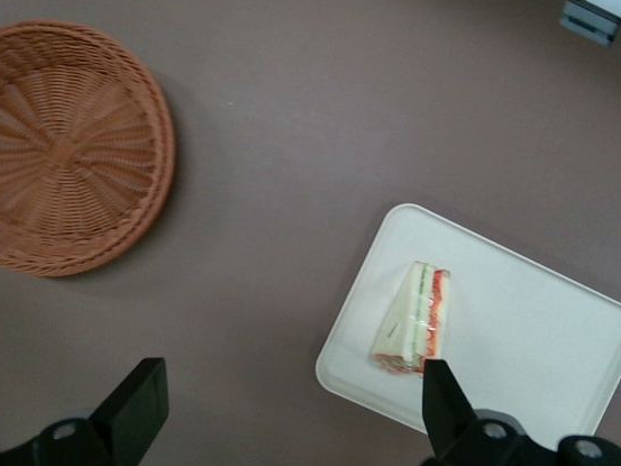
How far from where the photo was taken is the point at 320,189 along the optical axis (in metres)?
0.56

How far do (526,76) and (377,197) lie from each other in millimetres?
250

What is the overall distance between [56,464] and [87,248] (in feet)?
1.60

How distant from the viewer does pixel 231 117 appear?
55.7 centimetres

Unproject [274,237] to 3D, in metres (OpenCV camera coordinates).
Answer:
(-0.046, 0.005, 0.564)

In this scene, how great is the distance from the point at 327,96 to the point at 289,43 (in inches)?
3.26

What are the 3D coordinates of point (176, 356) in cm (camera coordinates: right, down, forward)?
(-17.2, 15.9, 57.2)

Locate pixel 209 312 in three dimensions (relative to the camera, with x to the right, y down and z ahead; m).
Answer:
(-0.129, 0.102, 0.569)

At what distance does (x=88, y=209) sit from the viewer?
551 mm

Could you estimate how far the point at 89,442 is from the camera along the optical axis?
0.10 metres

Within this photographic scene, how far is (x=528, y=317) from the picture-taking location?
56.2 cm

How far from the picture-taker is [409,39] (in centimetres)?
55.0

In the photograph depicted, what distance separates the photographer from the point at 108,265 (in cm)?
56.8

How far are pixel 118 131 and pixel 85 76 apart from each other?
0.08m

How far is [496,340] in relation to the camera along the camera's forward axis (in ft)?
1.85

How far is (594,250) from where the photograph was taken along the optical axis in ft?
1.83

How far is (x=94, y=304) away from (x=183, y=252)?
0.434ft

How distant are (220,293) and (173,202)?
0.429 ft
